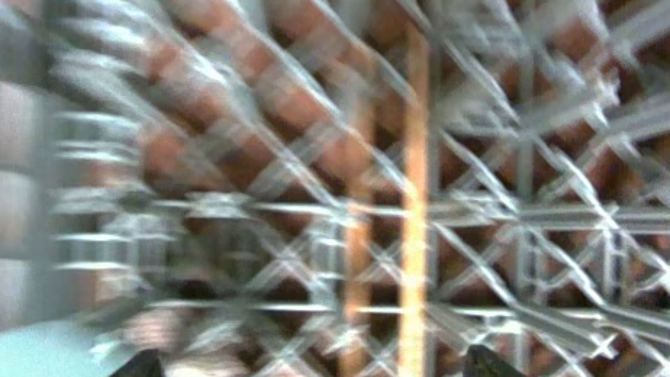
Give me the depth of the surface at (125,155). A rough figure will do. 27 centimetres
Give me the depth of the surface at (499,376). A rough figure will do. 7 centimetres
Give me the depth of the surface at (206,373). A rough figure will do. 26 centimetres
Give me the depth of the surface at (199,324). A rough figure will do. 26 centimetres
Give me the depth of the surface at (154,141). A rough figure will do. 27 centimetres
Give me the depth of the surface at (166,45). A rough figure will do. 27 centimetres
